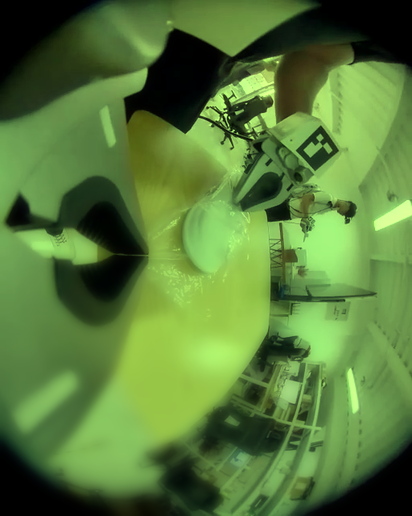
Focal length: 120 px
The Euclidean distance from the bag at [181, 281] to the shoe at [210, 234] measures 8 centimeters.
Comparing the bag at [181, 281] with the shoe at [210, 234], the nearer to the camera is the bag.
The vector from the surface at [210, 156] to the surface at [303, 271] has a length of 235 centimeters.
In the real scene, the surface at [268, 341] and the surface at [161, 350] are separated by 255 centimeters, point to point.
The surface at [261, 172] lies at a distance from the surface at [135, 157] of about 19 centimeters.
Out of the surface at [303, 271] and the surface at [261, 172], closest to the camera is the surface at [261, 172].
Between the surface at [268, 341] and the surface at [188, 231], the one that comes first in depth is the surface at [188, 231].
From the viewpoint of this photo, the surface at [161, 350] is 12 centimeters away.
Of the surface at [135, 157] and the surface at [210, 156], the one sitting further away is the surface at [210, 156].
